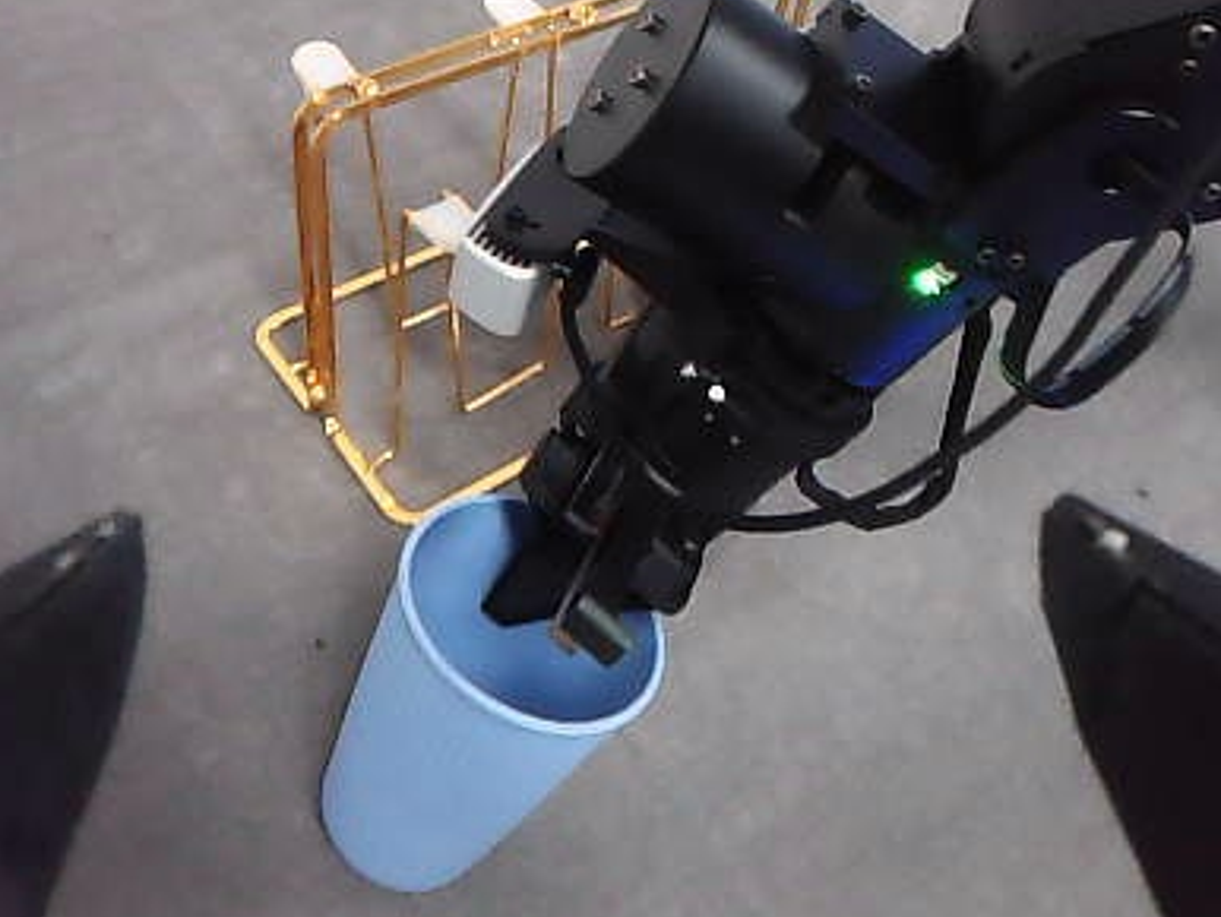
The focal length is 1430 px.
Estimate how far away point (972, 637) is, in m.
0.56
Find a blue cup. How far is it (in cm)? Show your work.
Position in the image: (479, 716)
Edge pixels: (381, 618), (553, 790)
Span in the image = sqrt((553 - 381)^2 + (790 - 618)^2) = 243 px
Real span ≈ 6.8 cm
Depth = focal length * real span / span in the image = 1430 * 6.8 / 243 = 40.0 cm
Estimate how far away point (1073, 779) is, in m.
0.52
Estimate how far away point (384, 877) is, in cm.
46.6
